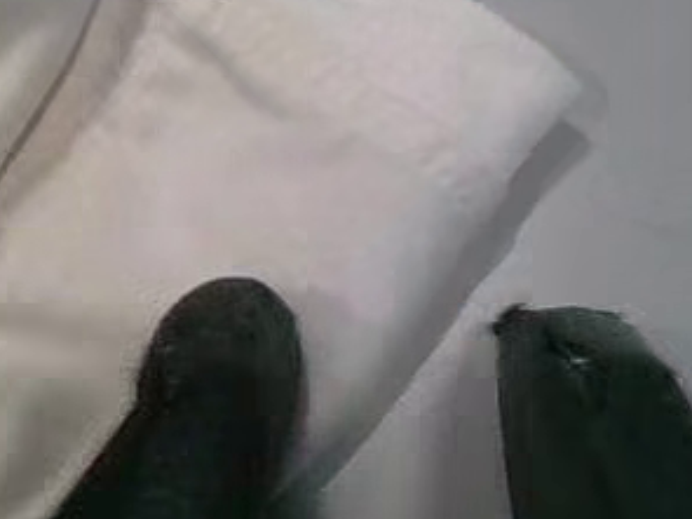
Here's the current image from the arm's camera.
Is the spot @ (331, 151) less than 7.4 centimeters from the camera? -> no
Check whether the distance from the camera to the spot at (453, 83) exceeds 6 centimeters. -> yes
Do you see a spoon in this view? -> No, there is no spoon in view.
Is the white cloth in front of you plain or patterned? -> The white cloth looks plain, with no printed pattern.
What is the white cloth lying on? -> A pale grey surface
